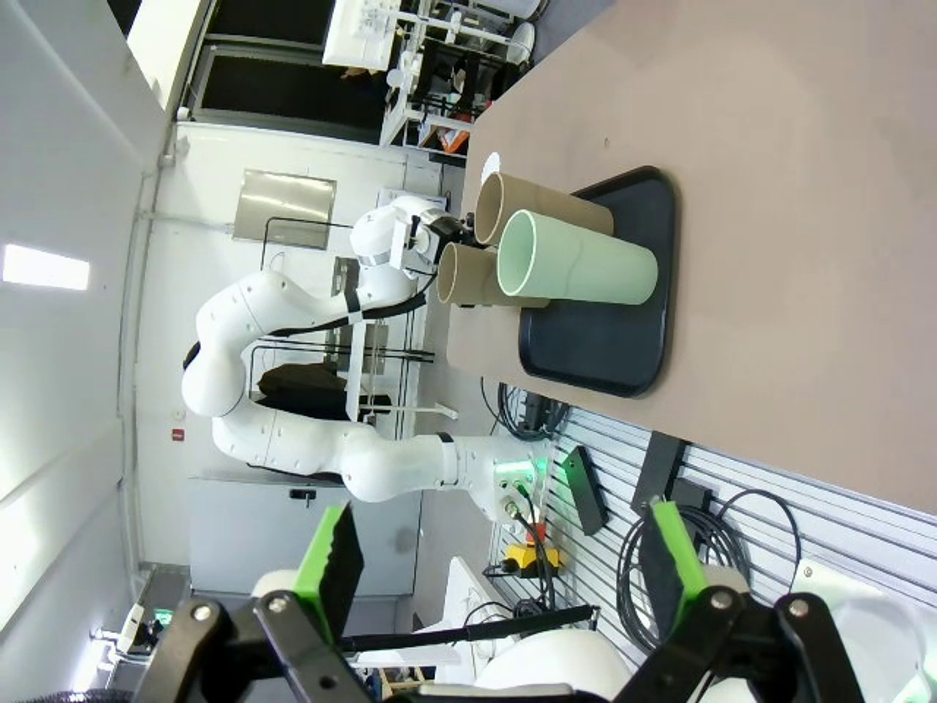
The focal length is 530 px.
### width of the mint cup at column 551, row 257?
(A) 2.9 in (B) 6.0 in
A

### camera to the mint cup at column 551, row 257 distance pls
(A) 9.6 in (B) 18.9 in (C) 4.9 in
B

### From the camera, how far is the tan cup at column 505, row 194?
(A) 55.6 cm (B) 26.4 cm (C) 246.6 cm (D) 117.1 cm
A

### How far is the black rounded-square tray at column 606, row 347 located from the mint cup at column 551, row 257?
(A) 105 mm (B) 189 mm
B

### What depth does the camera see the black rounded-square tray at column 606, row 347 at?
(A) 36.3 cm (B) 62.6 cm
B

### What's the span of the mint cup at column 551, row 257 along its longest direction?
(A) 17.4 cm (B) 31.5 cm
A

